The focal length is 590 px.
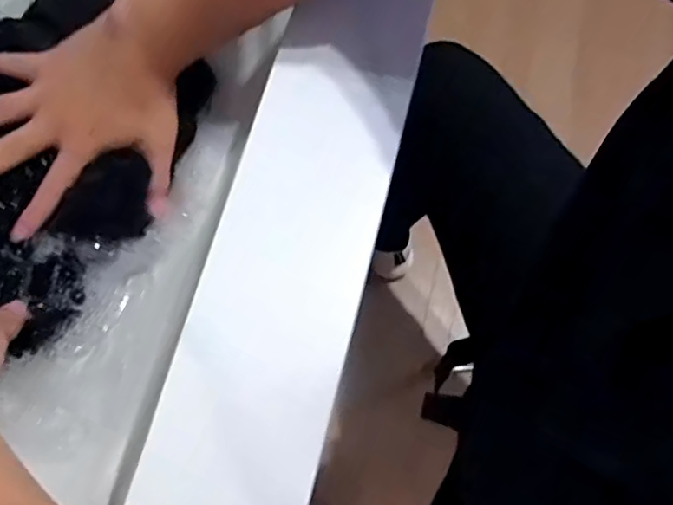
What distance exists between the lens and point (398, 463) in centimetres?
109.6

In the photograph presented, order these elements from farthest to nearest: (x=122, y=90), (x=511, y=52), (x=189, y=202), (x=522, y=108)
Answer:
(x=511, y=52) > (x=522, y=108) > (x=189, y=202) > (x=122, y=90)

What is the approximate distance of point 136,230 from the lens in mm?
438

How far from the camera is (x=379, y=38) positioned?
394 millimetres

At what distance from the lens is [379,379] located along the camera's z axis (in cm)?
110.4

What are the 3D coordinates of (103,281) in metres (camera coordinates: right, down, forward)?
(-0.177, 0.022, 0.431)

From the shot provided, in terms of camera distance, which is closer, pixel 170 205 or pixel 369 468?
pixel 170 205

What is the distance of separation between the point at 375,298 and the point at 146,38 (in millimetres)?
793

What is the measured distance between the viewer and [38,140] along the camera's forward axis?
41.1cm

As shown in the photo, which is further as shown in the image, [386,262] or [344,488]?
[386,262]

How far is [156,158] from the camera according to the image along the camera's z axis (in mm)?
438

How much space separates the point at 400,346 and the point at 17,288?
0.788 m

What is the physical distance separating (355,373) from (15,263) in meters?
0.766

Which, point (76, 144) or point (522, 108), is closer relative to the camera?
point (76, 144)

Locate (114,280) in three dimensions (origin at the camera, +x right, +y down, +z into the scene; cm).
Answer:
(-17.0, 2.1, 43.4)

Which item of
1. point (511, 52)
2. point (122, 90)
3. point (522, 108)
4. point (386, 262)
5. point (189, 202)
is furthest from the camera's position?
point (386, 262)

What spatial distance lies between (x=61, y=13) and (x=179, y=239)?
20.6cm

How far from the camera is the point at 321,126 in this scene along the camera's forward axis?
375mm

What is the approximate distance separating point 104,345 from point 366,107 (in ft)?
0.837

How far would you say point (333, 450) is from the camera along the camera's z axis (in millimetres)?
1089

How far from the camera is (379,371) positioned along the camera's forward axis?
43.41 inches

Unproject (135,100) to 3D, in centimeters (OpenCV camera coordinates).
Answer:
(-14.4, -10.9, 40.9)

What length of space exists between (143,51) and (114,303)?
185mm
